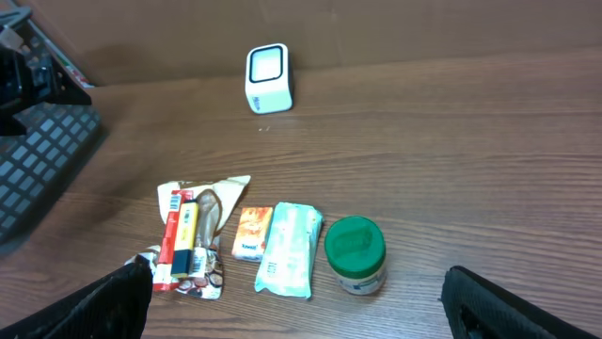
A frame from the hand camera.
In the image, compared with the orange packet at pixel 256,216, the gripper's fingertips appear lower.
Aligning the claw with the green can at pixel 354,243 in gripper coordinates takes 6 cm right and 14 cm down.
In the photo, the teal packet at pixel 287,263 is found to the left of the gripper.
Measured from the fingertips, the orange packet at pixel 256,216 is 37 cm away.
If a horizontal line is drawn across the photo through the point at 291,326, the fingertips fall above it.
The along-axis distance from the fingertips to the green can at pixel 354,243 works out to 20 cm.
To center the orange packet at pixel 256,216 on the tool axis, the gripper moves 6 cm left and 18 cm down.
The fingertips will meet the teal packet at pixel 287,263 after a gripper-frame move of 2 cm left, 21 cm down and 24 cm forward.
